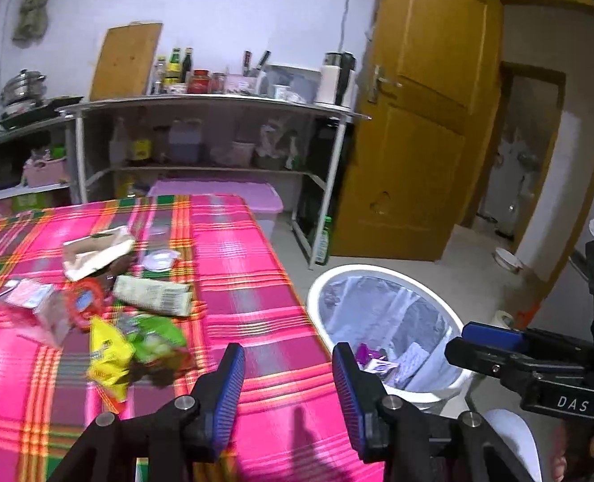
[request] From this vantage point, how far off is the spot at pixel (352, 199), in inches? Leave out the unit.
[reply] 50.6
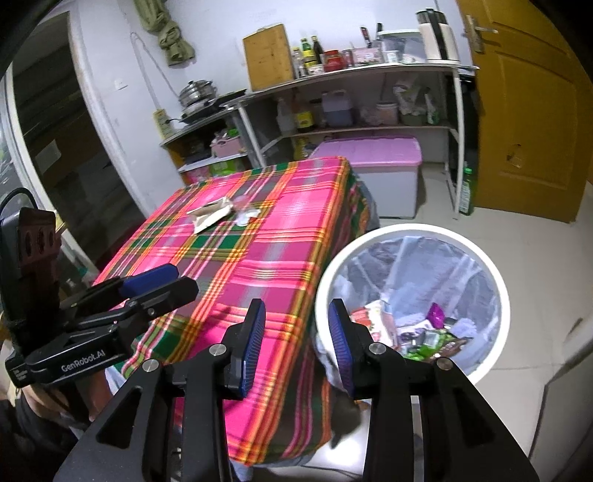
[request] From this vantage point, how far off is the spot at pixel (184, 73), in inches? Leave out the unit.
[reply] 49.5
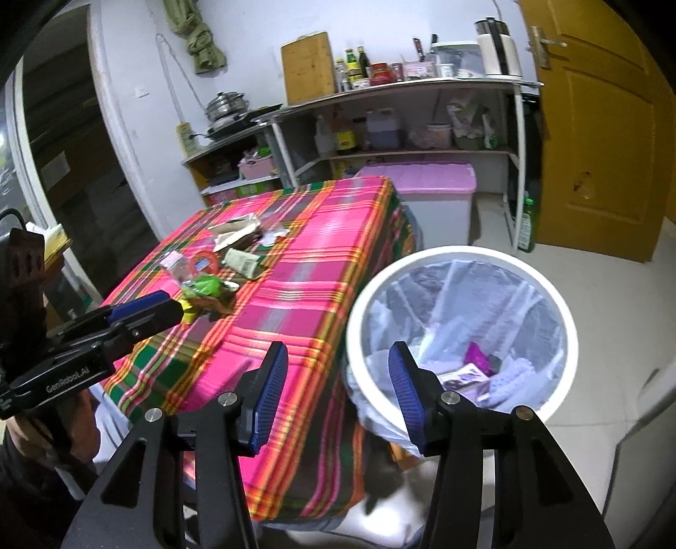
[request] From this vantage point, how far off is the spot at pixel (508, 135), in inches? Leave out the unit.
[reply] 34.6
